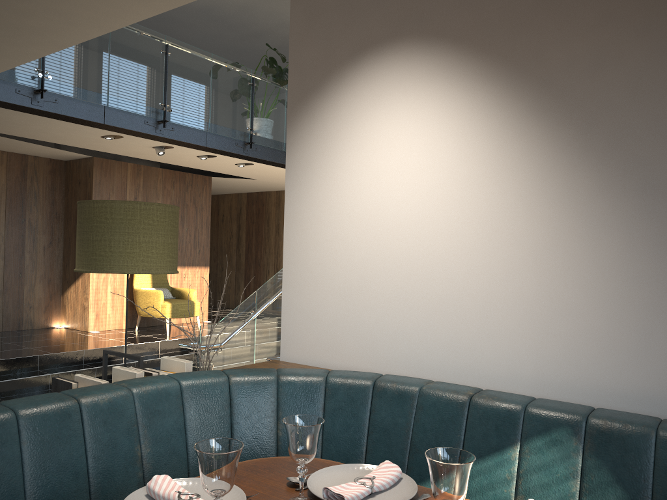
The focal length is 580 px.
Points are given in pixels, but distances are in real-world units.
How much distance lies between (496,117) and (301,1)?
3.48 ft

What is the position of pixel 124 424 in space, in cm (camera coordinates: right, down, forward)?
(-61, 49, 169)

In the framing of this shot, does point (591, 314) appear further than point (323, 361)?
No

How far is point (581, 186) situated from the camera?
1.78 m

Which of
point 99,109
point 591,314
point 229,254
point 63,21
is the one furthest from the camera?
point 229,254

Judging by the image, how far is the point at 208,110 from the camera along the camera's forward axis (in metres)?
7.65

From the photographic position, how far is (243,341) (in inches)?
238

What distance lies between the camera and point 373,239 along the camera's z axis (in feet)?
7.31

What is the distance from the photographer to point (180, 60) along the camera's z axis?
728cm

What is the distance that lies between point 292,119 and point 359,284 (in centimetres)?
79

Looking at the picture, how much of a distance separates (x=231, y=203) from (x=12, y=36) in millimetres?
9576

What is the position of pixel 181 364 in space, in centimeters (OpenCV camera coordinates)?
(-60, 42, 226)

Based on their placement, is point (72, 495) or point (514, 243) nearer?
point (72, 495)

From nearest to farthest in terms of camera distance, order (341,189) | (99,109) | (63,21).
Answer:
(341,189)
(63,21)
(99,109)

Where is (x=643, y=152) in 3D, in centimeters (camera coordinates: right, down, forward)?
(90, -31, 168)

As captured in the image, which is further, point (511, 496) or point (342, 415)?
point (342, 415)

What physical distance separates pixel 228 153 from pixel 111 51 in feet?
7.07

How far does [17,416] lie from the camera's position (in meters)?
1.48

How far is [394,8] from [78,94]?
16.6ft

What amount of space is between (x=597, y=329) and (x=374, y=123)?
3.58 feet

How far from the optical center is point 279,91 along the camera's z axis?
8763 mm

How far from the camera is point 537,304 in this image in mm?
1853

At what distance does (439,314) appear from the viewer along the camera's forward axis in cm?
206
